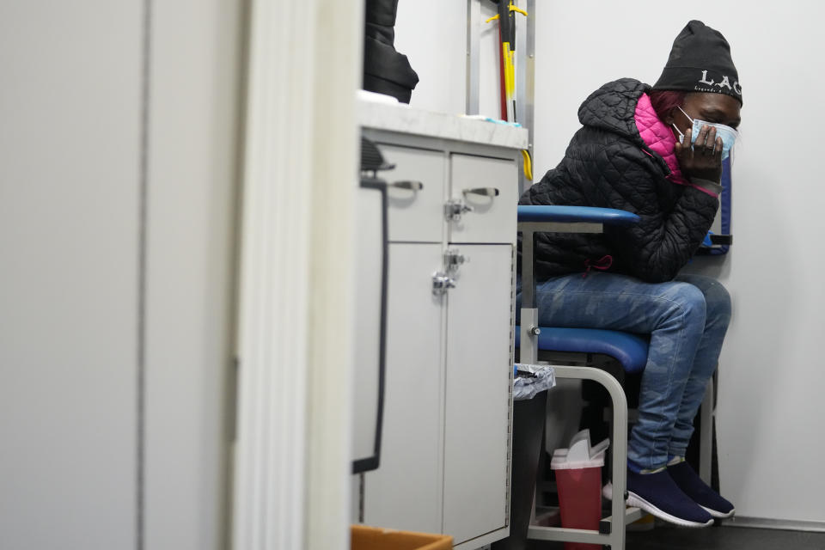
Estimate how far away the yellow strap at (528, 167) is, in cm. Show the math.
Edge pixels: (526, 149), (529, 181)
Actual size ~ 7.8 cm
Size in pixels = sqrt((529 - 526)**2 + (181 - 149)**2) = 32 px
Focal length ~ 1820 px
Depth = focal length * actual size / size in pixels = 1820 * 7.8 / 32 = 443.6 cm
